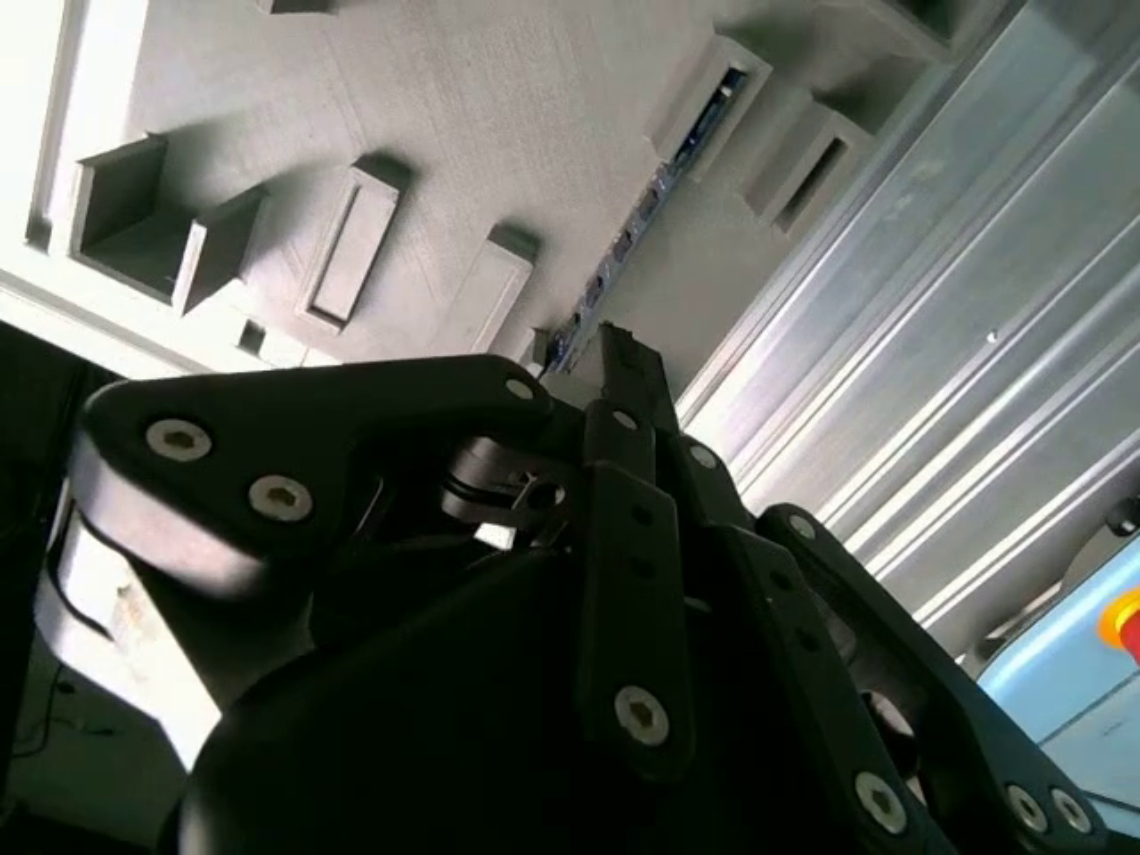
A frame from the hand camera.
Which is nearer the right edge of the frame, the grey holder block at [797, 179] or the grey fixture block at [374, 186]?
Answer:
The grey holder block.
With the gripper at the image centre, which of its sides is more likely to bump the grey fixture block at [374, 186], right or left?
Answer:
Left.
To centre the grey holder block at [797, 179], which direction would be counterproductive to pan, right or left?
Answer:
Left.
